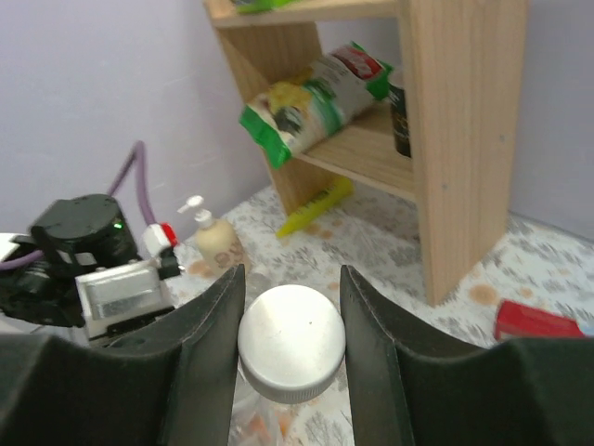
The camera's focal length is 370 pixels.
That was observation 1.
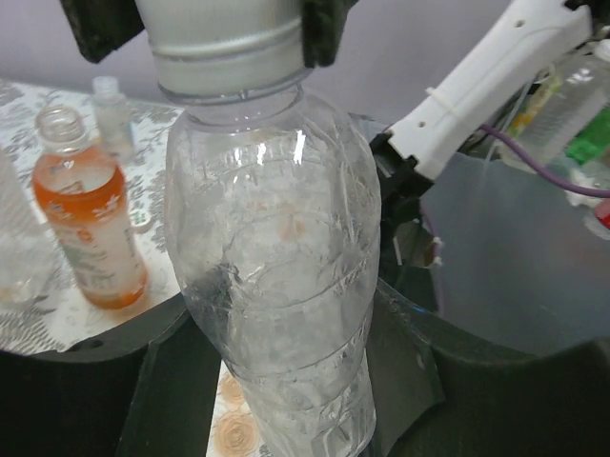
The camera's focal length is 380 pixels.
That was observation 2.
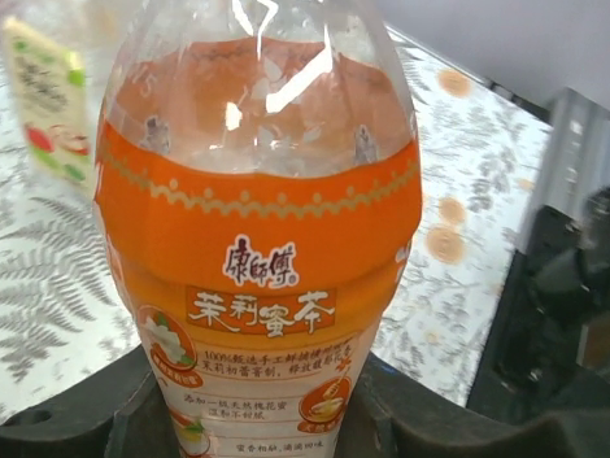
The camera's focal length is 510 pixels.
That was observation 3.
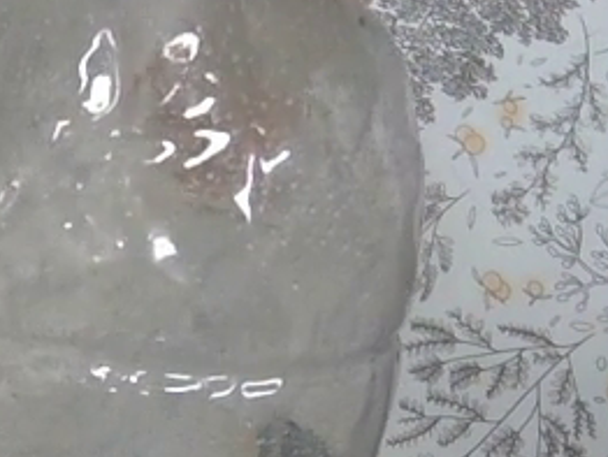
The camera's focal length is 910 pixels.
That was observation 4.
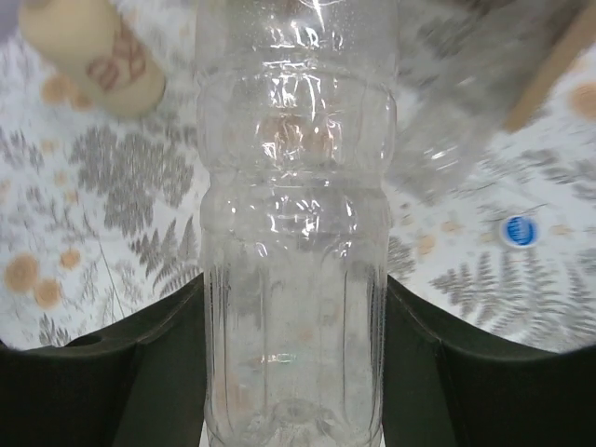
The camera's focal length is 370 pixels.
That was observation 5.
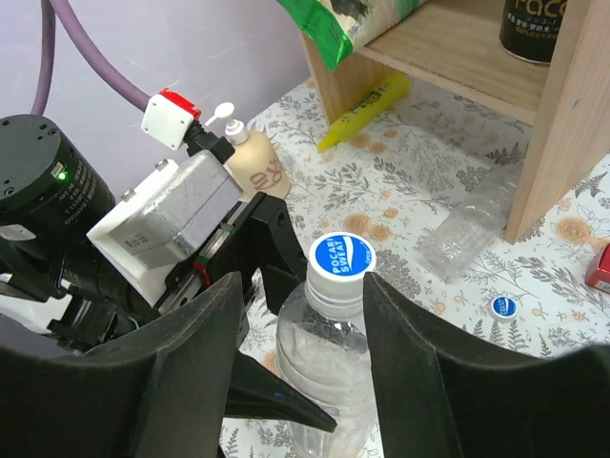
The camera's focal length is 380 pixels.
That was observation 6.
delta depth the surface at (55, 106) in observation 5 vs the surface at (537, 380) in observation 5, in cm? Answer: The gap is 37.7 cm.
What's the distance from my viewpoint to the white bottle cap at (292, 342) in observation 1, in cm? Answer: Around 12.3 cm.
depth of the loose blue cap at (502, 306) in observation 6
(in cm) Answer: The camera is 44.3 cm from the loose blue cap at (502, 306) in observation 6.
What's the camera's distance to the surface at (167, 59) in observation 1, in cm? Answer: Estimated at 75.5 cm.
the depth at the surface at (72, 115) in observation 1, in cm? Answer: Roughly 69.2 cm.
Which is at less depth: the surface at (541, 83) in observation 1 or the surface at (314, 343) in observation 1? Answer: Looks like the surface at (314, 343) in observation 1.
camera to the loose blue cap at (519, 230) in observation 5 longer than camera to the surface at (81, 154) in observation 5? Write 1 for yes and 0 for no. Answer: 0
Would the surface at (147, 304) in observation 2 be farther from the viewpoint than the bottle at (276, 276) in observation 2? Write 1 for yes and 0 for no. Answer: 1
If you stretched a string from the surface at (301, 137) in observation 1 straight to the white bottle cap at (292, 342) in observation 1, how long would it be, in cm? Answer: Somewhere around 48.9 cm.
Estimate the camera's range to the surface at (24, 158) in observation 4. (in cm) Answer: About 7.8 cm.
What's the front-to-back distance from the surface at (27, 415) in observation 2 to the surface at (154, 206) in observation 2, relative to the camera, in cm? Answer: That's about 44.7 cm.
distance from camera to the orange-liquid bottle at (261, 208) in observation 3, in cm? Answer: Estimated at 6.6 cm.
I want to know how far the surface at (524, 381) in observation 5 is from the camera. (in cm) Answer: Around 4.7 cm.
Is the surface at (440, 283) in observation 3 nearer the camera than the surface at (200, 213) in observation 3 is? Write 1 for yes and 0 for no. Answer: 0
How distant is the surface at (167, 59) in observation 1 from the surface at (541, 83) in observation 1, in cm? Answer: The distance is about 68.0 cm.
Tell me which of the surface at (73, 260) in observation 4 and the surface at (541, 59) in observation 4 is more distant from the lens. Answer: The surface at (541, 59) in observation 4 is more distant.
